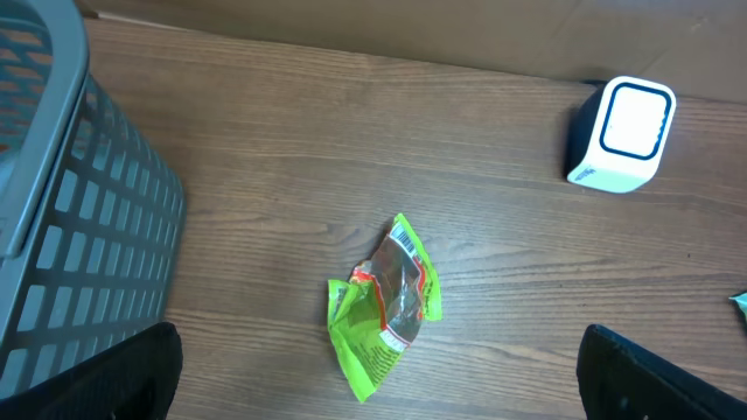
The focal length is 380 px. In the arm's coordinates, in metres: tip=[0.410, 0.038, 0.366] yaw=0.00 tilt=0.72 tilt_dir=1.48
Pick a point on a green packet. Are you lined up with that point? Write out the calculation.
Green packet: at (388, 298)
Where the gripper would land if lowered straight down: (351, 320)
Error right in the picture ≈ 0.039 m
Error up in the picture ≈ 0.024 m
Picture right, in the arm's axes = (cos(yaw), sin(yaw)) = (cos(0.00), sin(0.00)) = (1.000, 0.000)
Picture up, in the arm's axes = (-sin(yaw), cos(yaw)) = (0.000, 1.000)
Move = error right · picture right + error up · picture up = 0.039 · (1.000, 0.000) + 0.024 · (0.000, 1.000) = (0.039, 0.024) m
Target = tip + move = (0.410, 0.038) + (0.039, 0.024) = (0.449, 0.062) m
Length of the move = √(0.039² + 0.024²) = 0.046 m
Lined up (within 0.02 m)? 0.046 ≥ 0.02, so no
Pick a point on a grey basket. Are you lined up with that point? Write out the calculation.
Grey basket: at (91, 194)
Where the gripper would land if lowered straight down: (351, 320)
Error right in the picture ≈ -0.194 m
Error up in the picture ≈ 0.090 m
Picture right, in the arm's axes = (cos(yaw), sin(yaw)) = (cos(0.00), sin(0.00)) = (1.000, 0.000)
Picture up, in the arm's axes = (-sin(yaw), cos(yaw)) = (0.000, 1.000)
Move = error right · picture right + error up · picture up = -0.194 · (1.000, 0.000) + 0.090 · (0.000, 1.000) = (-0.194, 0.090) m
Target = tip + move = (0.410, 0.038) + (-0.194, 0.090) = (0.216, 0.128) m
Length of the move = √((-0.194)² + 0.090²) = 0.214 m
Lined up (within 0.02 m)? 0.214 ≥ 0.02, so no
